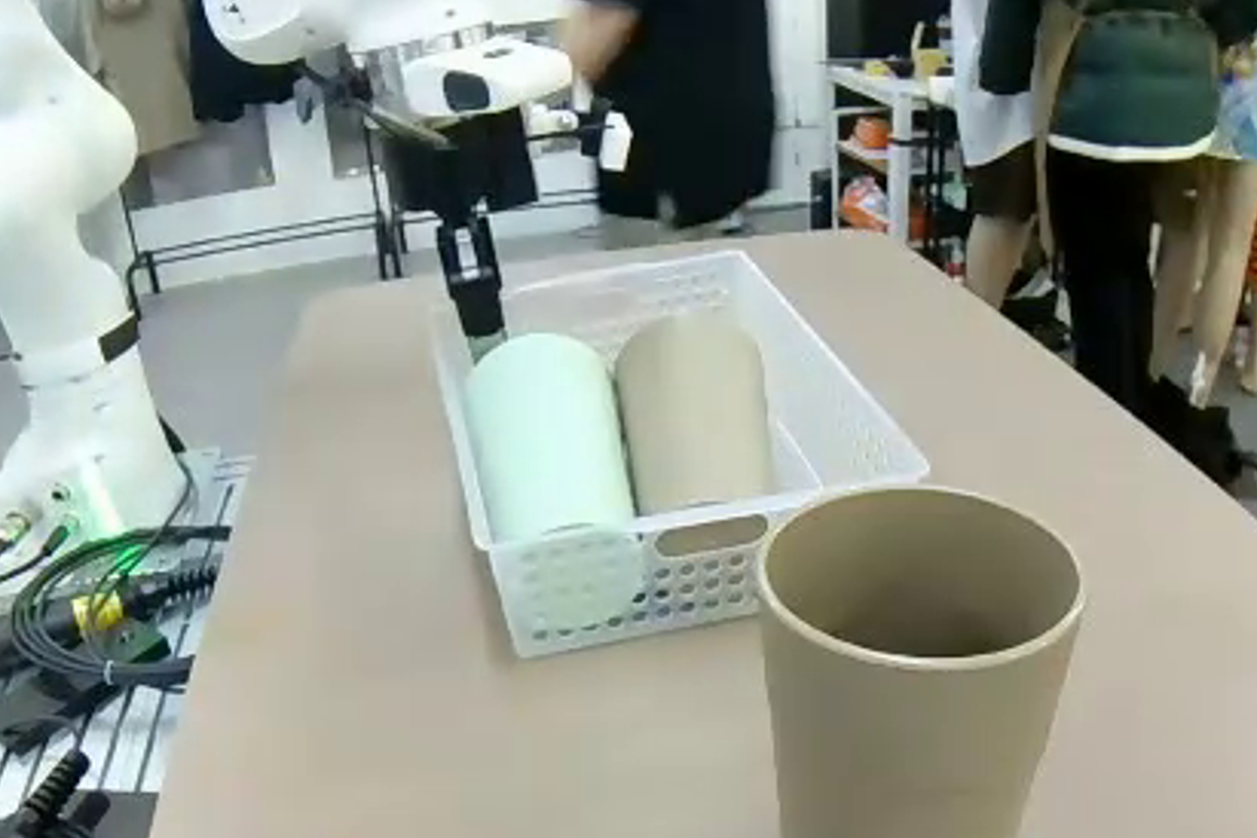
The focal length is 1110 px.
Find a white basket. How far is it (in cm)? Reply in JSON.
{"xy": [677, 570], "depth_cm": 50.8}
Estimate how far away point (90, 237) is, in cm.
353.5
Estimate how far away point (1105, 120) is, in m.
1.723
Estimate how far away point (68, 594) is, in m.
0.800
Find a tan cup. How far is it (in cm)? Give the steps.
Position in the image: (922, 610)
Edges: (778, 755), (1041, 755)
Span in pixels = 1041 - 778 = 263 px
Actual span ≈ 7.0 cm
Depth = focal length * actual span / span in pixels = 1110 * 7.0 / 263 = 29.5 cm
